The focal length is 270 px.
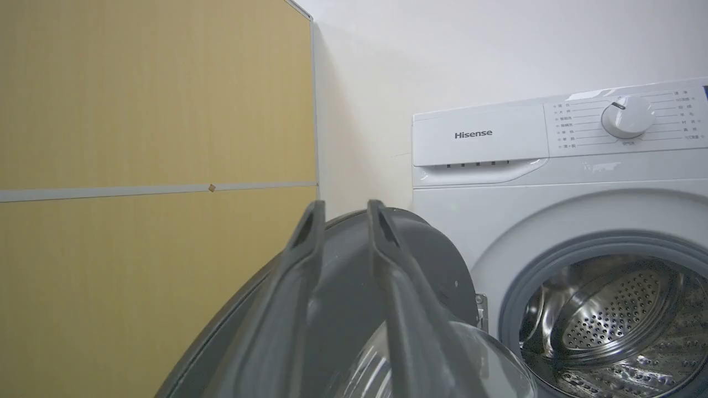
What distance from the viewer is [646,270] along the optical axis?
1.758 ft

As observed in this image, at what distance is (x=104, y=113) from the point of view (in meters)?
0.492

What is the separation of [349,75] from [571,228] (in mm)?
820

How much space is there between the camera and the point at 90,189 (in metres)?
0.478

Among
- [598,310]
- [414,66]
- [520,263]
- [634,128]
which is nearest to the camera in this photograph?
[634,128]

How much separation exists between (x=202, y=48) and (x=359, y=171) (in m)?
0.589

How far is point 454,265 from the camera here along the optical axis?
1.054ft

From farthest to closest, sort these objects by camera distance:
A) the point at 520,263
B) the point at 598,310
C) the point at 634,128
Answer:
the point at 598,310
the point at 520,263
the point at 634,128

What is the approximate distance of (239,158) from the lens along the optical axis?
2.496 feet

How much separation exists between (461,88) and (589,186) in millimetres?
556

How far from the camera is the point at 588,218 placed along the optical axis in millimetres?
376

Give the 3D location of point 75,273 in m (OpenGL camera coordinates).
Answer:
(-0.492, -0.145, -0.460)

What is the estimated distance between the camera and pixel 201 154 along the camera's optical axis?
662 millimetres

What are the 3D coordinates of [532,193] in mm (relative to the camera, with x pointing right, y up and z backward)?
(265, -3, -393)

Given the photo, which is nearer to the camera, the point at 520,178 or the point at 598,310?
the point at 520,178

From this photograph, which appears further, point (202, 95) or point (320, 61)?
point (320, 61)

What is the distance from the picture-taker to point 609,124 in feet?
1.136

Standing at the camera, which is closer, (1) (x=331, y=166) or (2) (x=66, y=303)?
(2) (x=66, y=303)

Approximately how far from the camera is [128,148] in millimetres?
528

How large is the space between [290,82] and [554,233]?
33.93 inches

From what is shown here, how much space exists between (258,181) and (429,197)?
1.809ft

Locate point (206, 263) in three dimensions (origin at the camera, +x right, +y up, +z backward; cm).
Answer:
(-37.0, -18.3, -68.5)

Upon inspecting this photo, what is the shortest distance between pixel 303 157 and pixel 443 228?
2.201 feet
